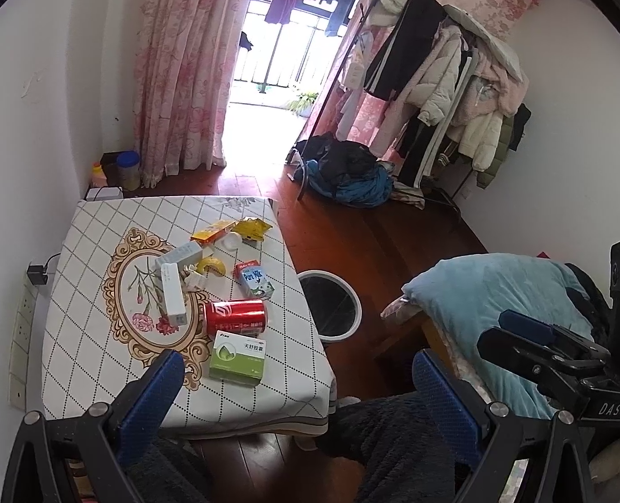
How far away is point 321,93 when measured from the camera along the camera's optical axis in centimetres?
140.6

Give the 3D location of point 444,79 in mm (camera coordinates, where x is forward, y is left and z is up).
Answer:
(1095, -689, 886)

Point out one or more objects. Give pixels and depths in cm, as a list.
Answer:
- desk [83,324]: 37.7 cm
- bin [331,305]: 94.1 cm
- green box [237,358]: 40.1 cm

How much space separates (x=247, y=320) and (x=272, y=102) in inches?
109.80

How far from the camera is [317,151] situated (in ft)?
5.249

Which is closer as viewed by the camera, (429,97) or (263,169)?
(429,97)

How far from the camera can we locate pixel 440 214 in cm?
213.1

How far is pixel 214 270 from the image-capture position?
1.848 feet

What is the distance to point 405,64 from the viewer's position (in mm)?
1150

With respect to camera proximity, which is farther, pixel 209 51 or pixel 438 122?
pixel 438 122

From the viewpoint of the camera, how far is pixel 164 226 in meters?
0.597

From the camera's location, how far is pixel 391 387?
978 mm

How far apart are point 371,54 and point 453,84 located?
0.451 m

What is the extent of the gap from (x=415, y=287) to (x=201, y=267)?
1.905 feet

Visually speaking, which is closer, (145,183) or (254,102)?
(145,183)

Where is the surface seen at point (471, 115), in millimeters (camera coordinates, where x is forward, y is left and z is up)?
(1338, -990, 844)

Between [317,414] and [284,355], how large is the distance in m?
0.140

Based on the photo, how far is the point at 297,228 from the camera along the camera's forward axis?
1423mm
